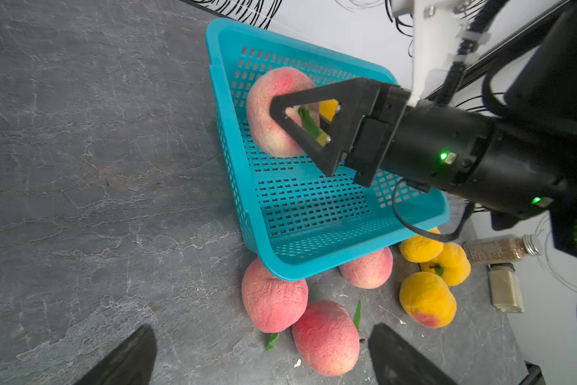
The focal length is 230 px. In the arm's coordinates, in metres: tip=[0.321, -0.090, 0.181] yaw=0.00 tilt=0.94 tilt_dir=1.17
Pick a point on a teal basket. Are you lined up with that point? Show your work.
Teal basket: at (314, 220)
Spot straight below the gripper: (184, 313)
Gap right in the image ~ 0.184 m
Gap up in the image ~ 0.119 m
Image right, in the arm's axes = (cos(yaw), sin(yaw)) = (cos(0.00), sin(0.00)) = (1.000, 0.000)
Image up, in the arm's axes = (-sin(yaw), cos(yaw)) = (0.000, 1.000)
Move = gap right * image right + gap up * image up = 0.184 * (1.000, 0.000) + 0.119 * (0.000, 1.000) = (0.184, 0.119) m
New position = tip + move = (0.321, -0.090) + (0.184, 0.119) = (0.505, 0.029) m
Distance to move = sqrt(0.184**2 + 0.119**2) = 0.219 m
Lined up (within 0.02 m)? 0.219 >= 0.02, so no
